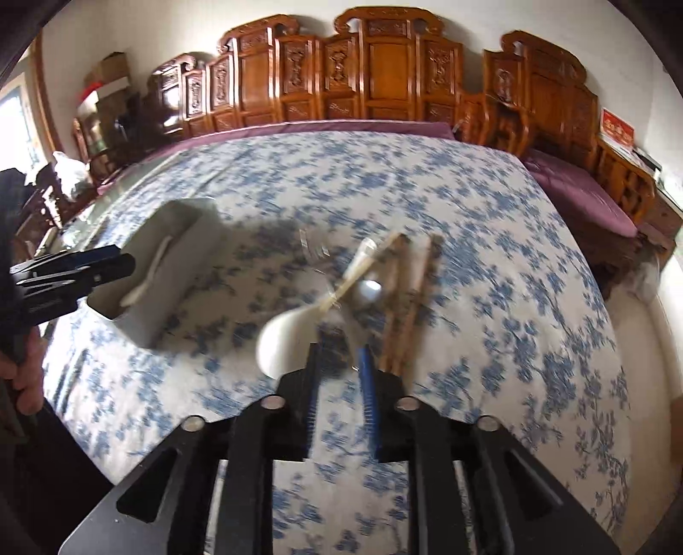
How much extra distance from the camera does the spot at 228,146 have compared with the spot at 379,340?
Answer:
40.7 cm.
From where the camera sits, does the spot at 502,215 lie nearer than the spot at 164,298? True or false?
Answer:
False.
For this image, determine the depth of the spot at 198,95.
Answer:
112.7 cm.
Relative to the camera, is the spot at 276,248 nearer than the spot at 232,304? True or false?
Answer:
False.
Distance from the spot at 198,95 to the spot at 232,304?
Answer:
167.7 cm.
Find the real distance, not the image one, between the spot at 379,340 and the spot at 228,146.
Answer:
70.7 cm.
